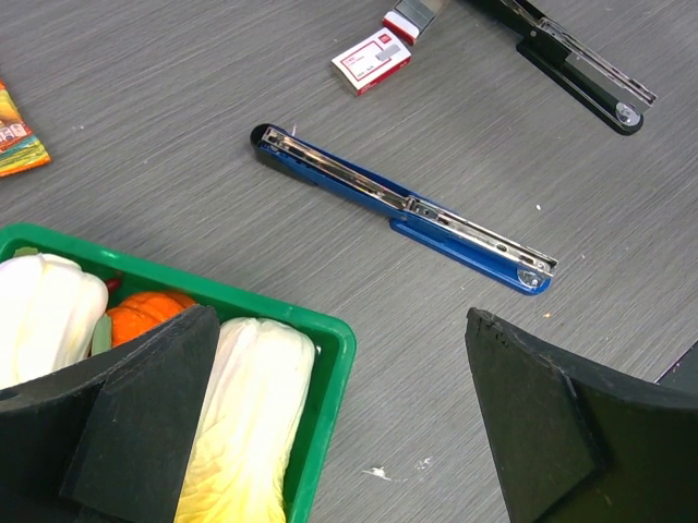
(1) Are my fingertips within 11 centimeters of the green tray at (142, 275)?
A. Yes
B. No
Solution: B
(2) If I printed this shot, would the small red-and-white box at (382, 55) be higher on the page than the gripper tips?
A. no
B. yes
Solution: B
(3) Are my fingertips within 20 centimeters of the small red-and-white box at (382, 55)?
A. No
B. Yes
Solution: A
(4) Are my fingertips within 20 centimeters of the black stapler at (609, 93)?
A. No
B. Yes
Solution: A
